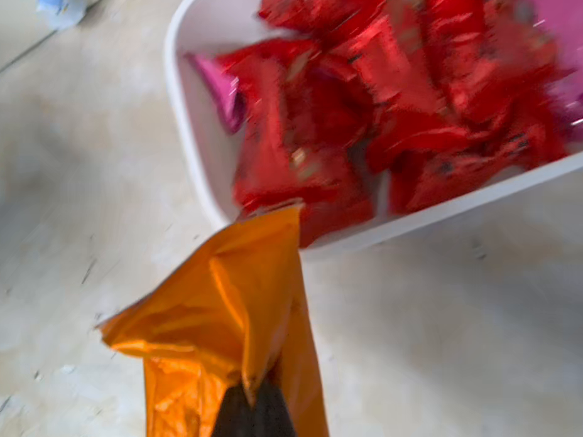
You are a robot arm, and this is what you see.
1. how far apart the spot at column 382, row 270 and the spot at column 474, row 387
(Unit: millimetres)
69 mm
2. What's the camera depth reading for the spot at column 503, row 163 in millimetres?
219 mm
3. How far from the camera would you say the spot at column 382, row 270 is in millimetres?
256 mm
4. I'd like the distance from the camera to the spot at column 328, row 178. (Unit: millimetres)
193 mm
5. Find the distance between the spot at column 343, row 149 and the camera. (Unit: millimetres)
212 mm
